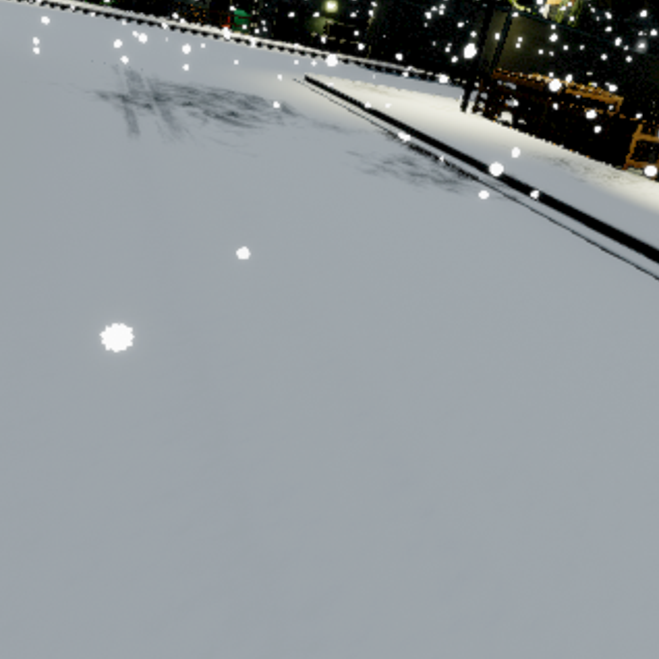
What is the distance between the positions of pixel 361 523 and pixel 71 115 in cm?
945

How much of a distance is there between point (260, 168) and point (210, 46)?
23456 mm

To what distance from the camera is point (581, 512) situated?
12.9ft

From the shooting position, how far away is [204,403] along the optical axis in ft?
13.3

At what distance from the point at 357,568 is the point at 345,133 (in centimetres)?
1257

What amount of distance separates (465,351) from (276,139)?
791cm

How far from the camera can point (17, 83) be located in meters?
12.0

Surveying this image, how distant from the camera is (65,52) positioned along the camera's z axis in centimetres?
1741

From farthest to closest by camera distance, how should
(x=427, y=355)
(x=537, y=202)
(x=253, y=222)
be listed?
1. (x=537, y=202)
2. (x=253, y=222)
3. (x=427, y=355)

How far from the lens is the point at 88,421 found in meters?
3.69

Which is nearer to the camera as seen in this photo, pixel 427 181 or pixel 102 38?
pixel 427 181

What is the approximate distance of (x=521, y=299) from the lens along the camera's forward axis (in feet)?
22.7

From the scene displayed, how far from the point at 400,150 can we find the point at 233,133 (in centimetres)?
394

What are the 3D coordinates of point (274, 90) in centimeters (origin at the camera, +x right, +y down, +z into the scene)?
(-168, -732, 1928)

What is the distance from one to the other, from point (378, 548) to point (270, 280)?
3.13 meters

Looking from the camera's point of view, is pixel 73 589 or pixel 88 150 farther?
pixel 88 150

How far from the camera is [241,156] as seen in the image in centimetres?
1027

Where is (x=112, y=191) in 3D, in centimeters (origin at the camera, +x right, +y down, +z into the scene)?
(-247, -160, 735)

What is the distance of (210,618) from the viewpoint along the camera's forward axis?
9.13 feet

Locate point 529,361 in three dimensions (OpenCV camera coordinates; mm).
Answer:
(1651, 228, 5627)

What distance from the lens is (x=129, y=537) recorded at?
3046 millimetres

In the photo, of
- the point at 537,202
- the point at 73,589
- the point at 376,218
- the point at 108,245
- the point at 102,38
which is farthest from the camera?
the point at 102,38

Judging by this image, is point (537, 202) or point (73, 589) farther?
point (537, 202)
